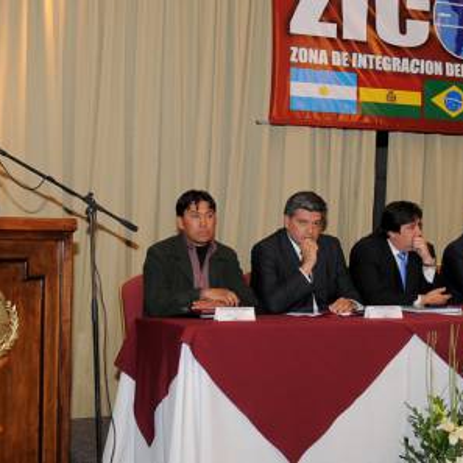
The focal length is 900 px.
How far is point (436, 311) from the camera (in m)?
3.62
